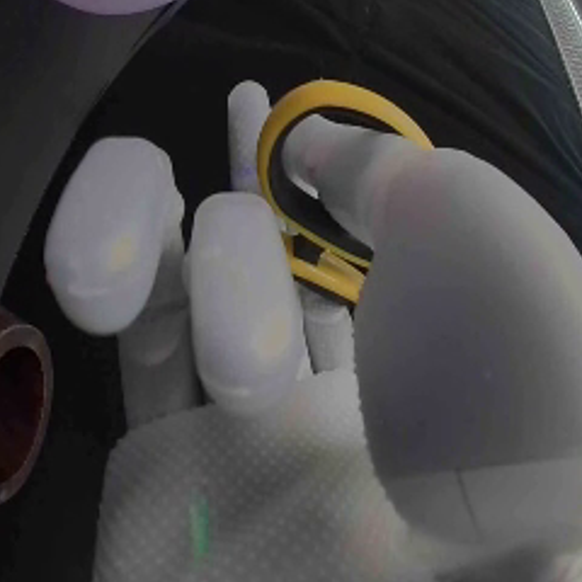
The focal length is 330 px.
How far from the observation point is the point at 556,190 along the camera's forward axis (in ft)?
3.067

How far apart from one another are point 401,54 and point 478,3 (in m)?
0.781

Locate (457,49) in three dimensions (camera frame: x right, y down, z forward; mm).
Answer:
(614, -737, 980)

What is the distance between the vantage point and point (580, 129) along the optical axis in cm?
110.1

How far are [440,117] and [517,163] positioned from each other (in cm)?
34.8

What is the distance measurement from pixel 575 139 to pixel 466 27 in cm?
71.3

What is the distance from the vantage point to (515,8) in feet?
4.103

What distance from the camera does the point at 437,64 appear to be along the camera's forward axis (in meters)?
0.927

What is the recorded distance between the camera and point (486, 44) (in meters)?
1.048

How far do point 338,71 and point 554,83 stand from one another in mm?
1295

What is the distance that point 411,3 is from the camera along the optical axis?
0.979 m

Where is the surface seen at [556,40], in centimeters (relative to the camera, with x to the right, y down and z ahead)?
(162.0, -122.9, 129.4)

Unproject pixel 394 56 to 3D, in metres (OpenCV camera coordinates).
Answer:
(0.308, -0.593, 0.879)

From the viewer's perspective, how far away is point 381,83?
83.7 centimetres

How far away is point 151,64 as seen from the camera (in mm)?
703

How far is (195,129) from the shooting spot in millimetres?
688

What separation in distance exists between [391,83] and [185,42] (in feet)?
1.960

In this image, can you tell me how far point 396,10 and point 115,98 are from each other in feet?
3.145
